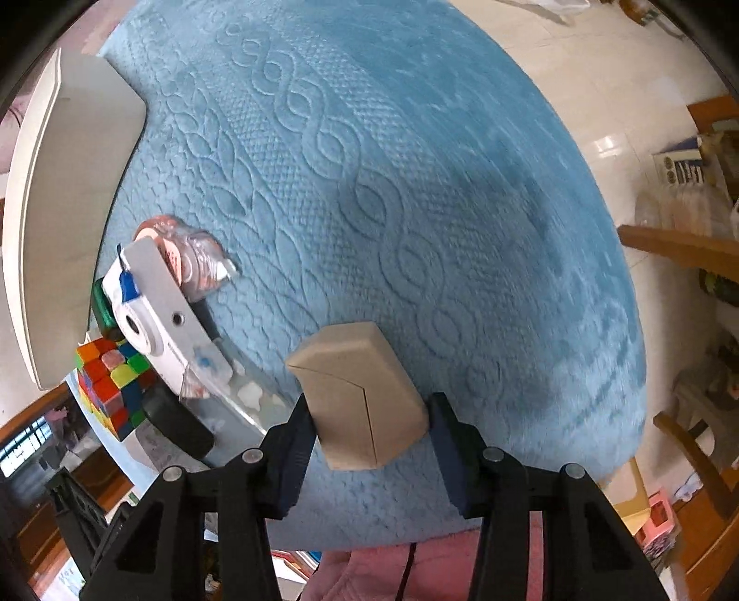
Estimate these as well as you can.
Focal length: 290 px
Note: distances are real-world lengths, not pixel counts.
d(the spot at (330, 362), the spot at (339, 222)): 6.6 centimetres.
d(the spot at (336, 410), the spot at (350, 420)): 0.7 centimetres.
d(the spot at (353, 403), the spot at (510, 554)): 8.1 centimetres.
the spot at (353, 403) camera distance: 11.0 centimetres.
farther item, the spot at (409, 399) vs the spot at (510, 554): The spot at (409, 399).
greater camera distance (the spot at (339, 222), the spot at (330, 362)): The spot at (339, 222).
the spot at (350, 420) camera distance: 11.2 centimetres.
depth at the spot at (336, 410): 11.1 centimetres.
